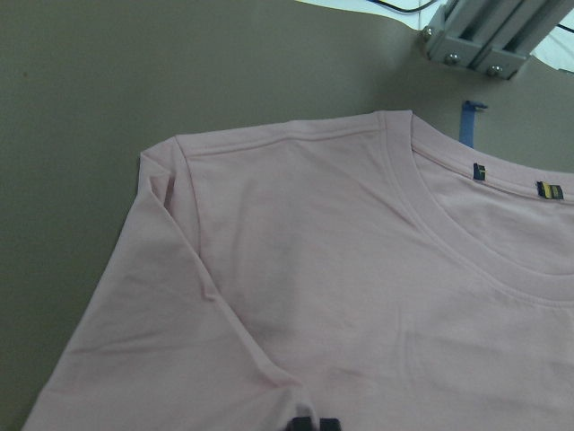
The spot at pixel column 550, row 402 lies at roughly 223 mm from the camera.
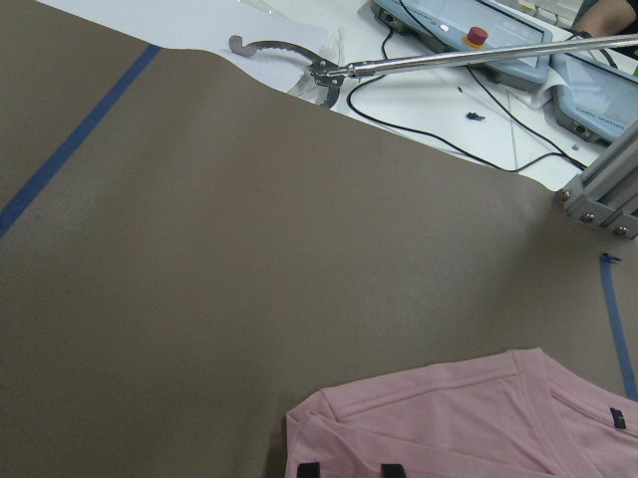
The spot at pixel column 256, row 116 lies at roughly 364 mm from the camera.
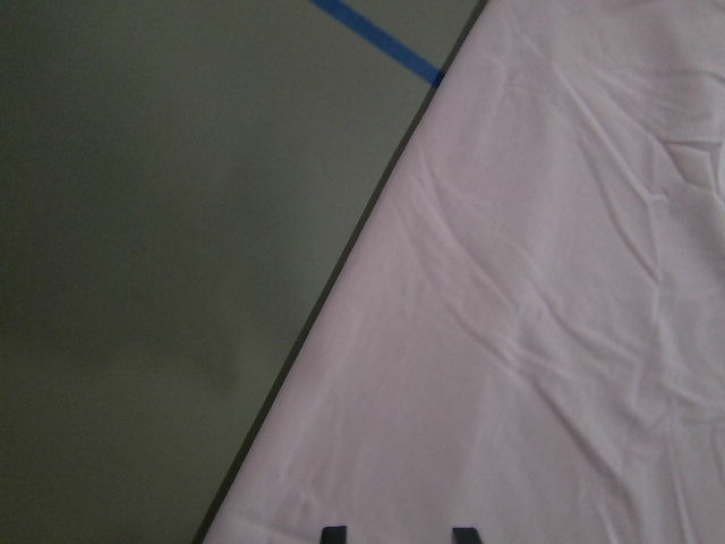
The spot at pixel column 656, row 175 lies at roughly 315 mm from the camera.
